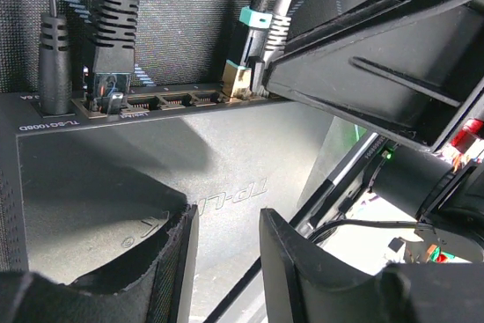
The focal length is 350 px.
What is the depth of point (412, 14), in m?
0.13
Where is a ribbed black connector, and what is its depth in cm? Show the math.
Position in the image: (54, 80)
Edges: (55, 18), (55, 114)
Apparent span = 114 - 18 = 96 px
Actual span ≈ 2.6 cm
Depth = focal length * actual span / apparent span = 350 * 2.6 / 96 = 9.5 cm
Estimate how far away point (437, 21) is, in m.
0.13
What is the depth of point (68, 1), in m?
0.10
